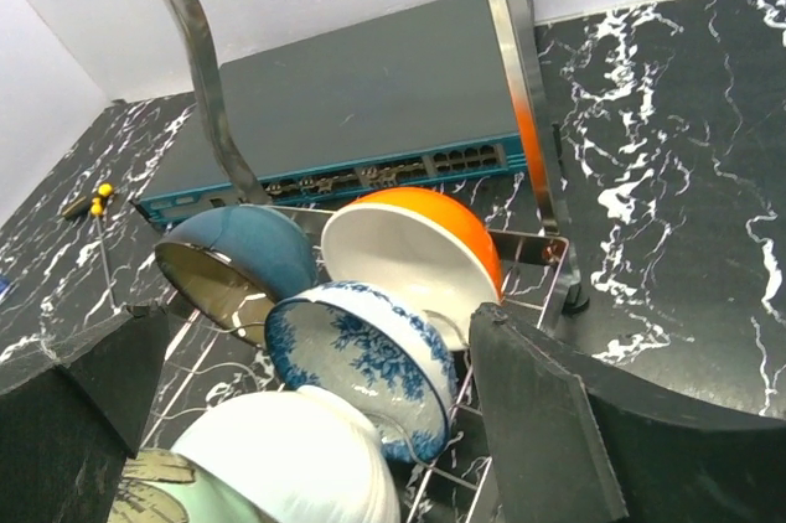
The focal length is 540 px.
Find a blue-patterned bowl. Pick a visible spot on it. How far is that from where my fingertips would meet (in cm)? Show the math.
Where the fingertips would meet: at (314, 313), depth ≈ 14.9 cm
Blue-patterned bowl: at (351, 343), depth ≈ 34.5 cm
Ahead = object depth - fingertip depth = 34.5 - 14.9 = 19.6 cm
Right of the fingertips ≈ 1.3 cm
Down from the fingertips ≈ 4.3 cm
Distance = √(ahead² + right² + down²) = √(19.6² + 1.3² + 4.3²) = 20.1 cm
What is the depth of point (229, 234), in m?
0.34
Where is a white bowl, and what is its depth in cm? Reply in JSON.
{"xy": [285, 443], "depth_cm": 23.1}
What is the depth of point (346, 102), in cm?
59.1
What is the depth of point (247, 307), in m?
0.40
